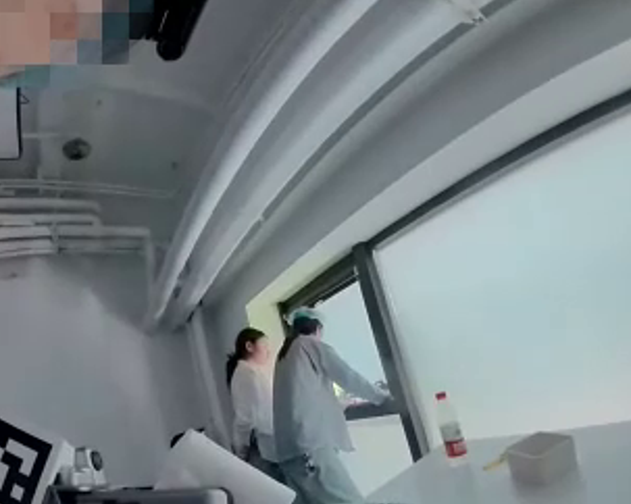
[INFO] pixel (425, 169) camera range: 118.8 centimetres.
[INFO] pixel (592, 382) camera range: 80.1 centimetres.
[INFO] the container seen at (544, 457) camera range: 42.2 centimetres.
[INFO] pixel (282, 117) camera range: 126.7 centimetres.
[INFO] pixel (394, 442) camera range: 145.4 centimetres.
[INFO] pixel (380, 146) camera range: 131.1 centimetres.
